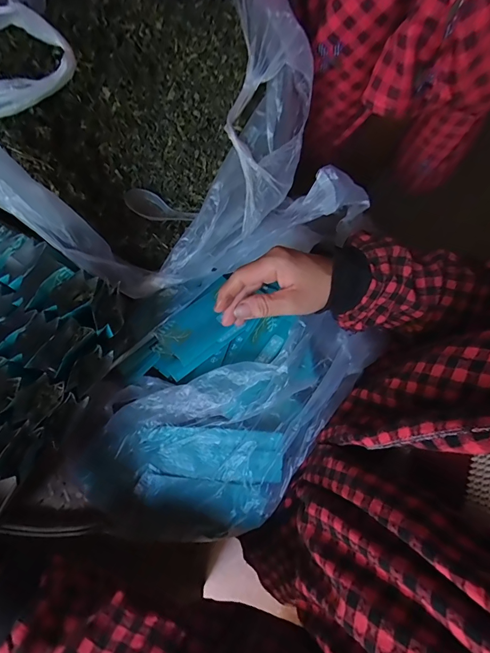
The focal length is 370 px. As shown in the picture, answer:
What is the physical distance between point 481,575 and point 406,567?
0.126ft

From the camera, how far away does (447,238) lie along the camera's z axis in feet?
4.24

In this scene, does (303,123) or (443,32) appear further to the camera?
(303,123)

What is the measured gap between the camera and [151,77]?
411 millimetres

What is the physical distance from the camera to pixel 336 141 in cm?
54.2

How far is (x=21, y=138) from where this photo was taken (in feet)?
1.20

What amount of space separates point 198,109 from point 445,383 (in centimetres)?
36.8

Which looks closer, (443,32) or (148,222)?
(443,32)

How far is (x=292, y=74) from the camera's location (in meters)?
0.40

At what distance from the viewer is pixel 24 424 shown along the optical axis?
12.22 inches

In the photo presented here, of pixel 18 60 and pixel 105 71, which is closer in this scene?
pixel 18 60

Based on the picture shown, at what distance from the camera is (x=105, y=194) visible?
1.402 feet

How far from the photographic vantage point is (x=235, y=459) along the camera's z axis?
39.4cm

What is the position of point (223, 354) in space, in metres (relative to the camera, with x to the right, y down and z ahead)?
(-0.027, 0.036, 0.442)

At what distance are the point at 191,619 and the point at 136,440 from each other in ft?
0.56

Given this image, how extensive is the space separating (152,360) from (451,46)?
1.344 feet

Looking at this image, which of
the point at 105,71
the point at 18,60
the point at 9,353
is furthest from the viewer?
the point at 105,71

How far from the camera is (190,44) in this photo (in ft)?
1.30

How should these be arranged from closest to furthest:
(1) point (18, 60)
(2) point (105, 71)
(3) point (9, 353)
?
(3) point (9, 353) < (1) point (18, 60) < (2) point (105, 71)

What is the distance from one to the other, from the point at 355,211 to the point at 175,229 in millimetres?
217

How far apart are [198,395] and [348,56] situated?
387mm

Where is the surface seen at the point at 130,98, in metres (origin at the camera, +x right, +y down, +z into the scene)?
(-0.127, -0.248, 0.415)

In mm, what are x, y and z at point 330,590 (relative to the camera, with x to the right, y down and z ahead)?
(59, 185, 252)
